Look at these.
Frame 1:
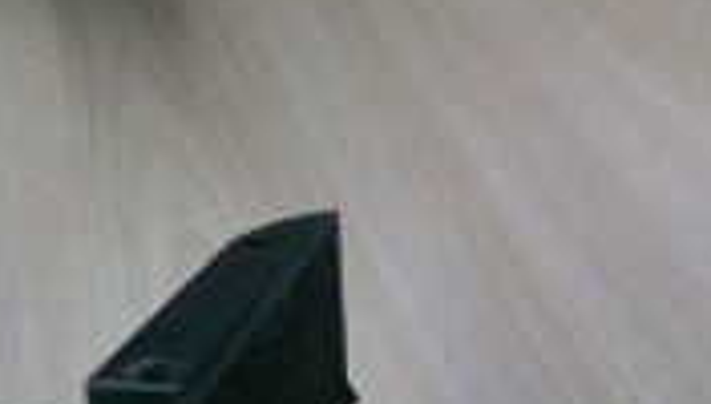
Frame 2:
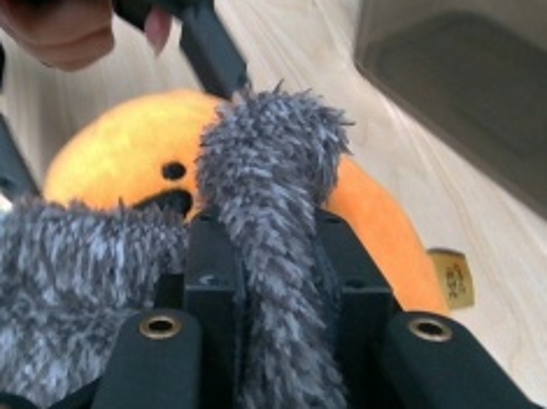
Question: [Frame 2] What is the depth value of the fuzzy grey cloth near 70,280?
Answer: 88mm

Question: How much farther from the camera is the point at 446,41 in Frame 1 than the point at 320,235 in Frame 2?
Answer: 154mm

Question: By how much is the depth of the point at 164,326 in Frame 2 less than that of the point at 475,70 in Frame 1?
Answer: 164mm

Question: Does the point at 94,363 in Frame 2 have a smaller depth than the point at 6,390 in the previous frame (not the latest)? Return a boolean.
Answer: true

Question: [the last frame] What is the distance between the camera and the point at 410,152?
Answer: 285mm

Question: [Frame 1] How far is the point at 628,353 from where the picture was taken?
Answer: 168mm

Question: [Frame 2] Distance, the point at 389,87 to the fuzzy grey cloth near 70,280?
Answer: 258mm

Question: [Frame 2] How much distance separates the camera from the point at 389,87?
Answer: 308mm

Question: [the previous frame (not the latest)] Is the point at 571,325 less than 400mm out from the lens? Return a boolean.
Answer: true

